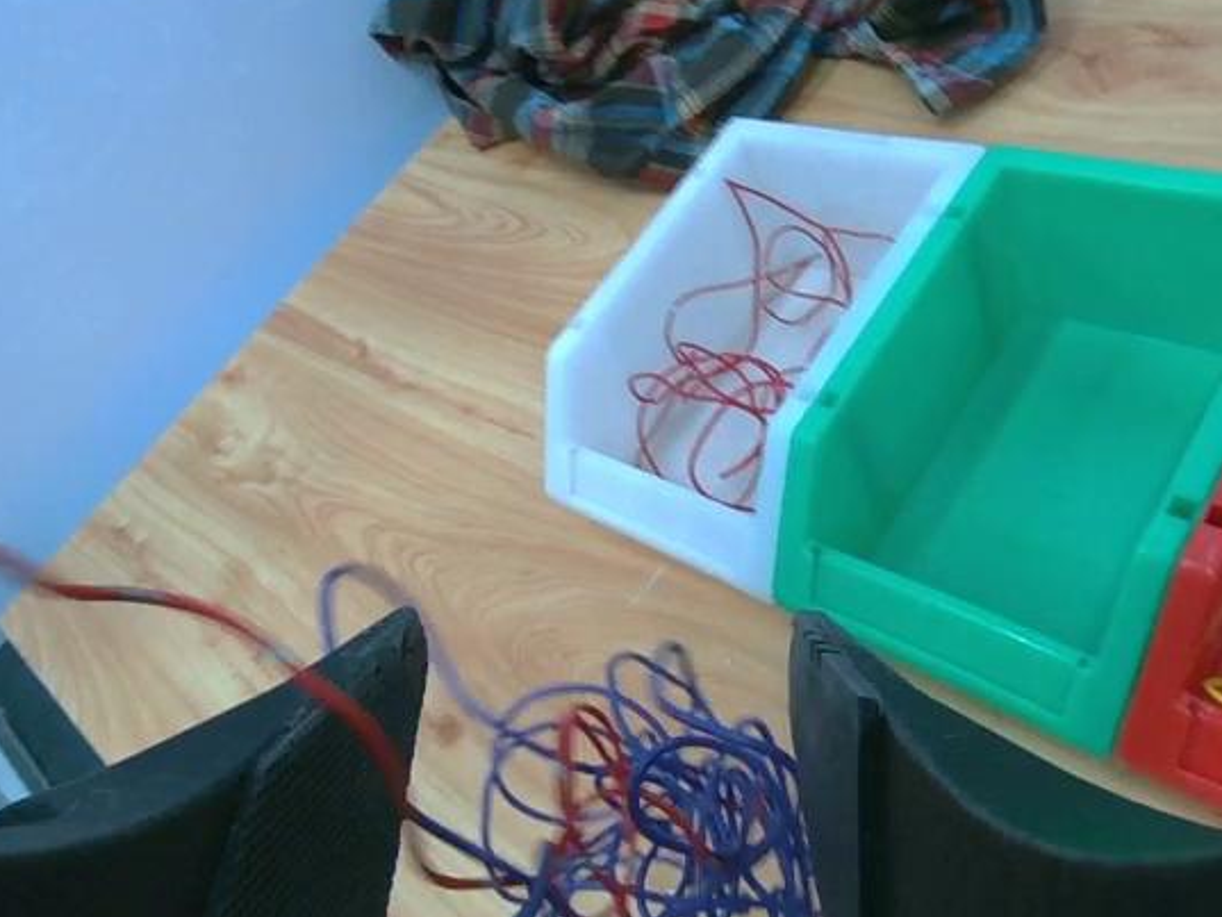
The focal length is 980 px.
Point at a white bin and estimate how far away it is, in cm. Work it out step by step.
Location: (829, 176)
Endpoints: (630, 535), (824, 128)
Size in pixels = √((824 − 630)² + (535 − 128)²) = 451 px
Real size ≈ 18.6 cm
Depth = focal length × real size / size in pixels = 980 × 18.6 / 451 = 40.4 cm
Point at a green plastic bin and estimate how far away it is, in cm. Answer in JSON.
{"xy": [1016, 435], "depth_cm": 37.9}
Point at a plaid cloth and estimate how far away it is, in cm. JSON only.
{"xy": [599, 62], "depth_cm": 58.6}
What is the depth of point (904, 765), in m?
0.087
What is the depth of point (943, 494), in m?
0.377
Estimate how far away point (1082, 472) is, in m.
0.360
